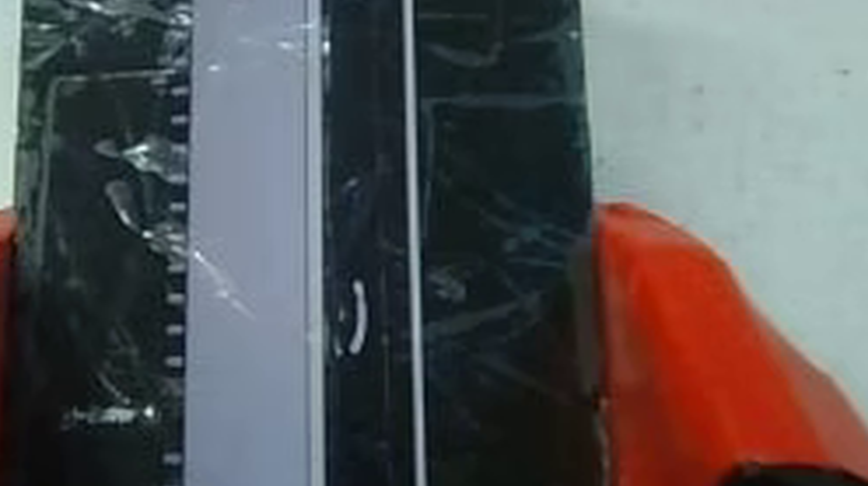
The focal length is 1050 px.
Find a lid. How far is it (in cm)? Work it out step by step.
Position in the image: (299, 124)
Endpoints: (19, 195), (589, 195)
Apparent span = 589 - 19 = 570 px
True span ~ 6.0 cm
Distance = focal length * true span / apparent span = 1050 * 6.0 / 570 = 11.1 cm
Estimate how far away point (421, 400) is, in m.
0.104
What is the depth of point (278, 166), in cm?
11.0
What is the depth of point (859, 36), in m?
0.154
